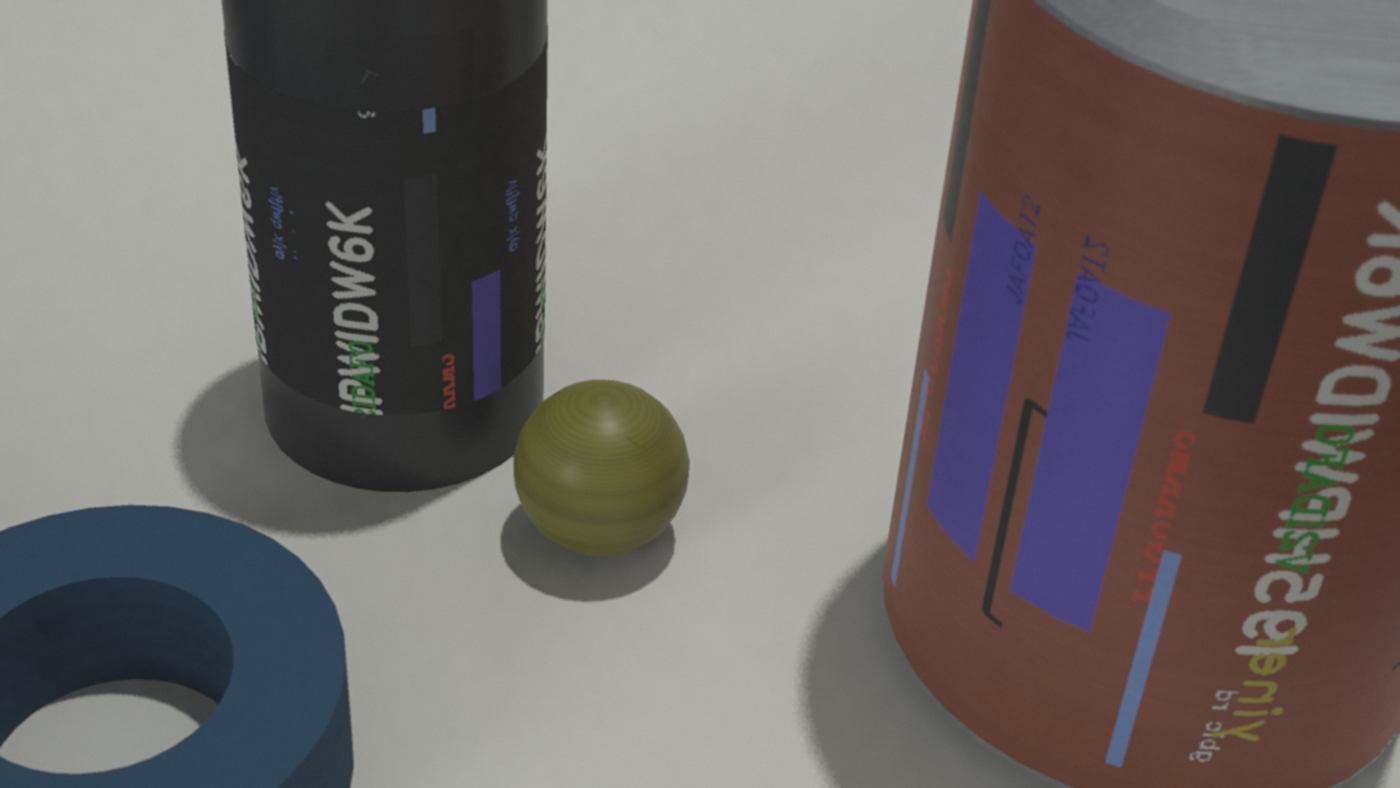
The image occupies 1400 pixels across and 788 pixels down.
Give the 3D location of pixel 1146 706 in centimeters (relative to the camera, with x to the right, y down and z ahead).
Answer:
(5.4, 3.8, 24.5)

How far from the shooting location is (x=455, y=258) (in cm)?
27.6

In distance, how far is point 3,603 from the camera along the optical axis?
0.827 feet

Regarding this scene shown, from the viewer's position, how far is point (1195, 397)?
0.708 ft

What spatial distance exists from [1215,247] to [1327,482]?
3.3 cm

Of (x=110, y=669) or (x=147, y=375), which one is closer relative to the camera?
(x=110, y=669)

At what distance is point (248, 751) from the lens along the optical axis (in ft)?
0.775

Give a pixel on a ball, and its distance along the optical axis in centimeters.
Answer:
[601, 467], 27.5 centimeters

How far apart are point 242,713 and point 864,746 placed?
0.081 m

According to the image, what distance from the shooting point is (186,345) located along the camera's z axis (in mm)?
324

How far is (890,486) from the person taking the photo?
30.7 centimetres

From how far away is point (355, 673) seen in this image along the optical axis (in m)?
0.272

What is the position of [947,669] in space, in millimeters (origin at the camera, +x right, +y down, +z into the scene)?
(32, 36, 263)

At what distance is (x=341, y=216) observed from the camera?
0.269m

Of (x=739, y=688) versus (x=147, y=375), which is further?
(x=147, y=375)

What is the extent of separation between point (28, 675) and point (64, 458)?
5.1 cm

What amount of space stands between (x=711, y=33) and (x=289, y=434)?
5.89 inches

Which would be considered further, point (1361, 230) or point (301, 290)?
point (301, 290)
